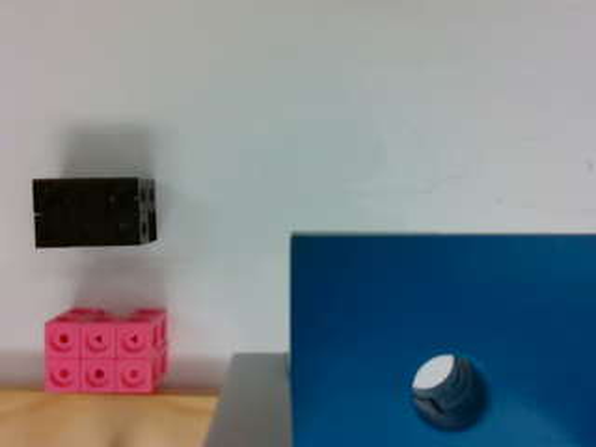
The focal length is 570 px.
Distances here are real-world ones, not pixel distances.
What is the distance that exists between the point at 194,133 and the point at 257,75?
0.172 feet

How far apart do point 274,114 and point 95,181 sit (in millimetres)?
112

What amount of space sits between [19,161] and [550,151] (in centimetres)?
32.5

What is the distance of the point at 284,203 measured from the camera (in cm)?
35.4

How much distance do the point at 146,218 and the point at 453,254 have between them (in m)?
0.256

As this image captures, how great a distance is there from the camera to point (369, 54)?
1.145ft

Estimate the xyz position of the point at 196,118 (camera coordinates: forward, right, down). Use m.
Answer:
(0.351, -0.063, -0.064)

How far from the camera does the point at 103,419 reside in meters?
0.354

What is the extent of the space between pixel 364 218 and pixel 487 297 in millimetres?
253

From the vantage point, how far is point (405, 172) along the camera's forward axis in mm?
354

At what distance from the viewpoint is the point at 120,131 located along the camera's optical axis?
35.1 centimetres

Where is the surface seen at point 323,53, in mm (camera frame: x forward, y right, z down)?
(349, 14, -103)

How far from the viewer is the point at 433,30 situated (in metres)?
0.348

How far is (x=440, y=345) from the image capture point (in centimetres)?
10.4

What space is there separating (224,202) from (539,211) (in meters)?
0.195

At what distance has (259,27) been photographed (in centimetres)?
34.8

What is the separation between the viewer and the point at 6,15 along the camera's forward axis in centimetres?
34.6

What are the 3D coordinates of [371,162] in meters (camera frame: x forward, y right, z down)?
(0.353, 0.044, -0.037)
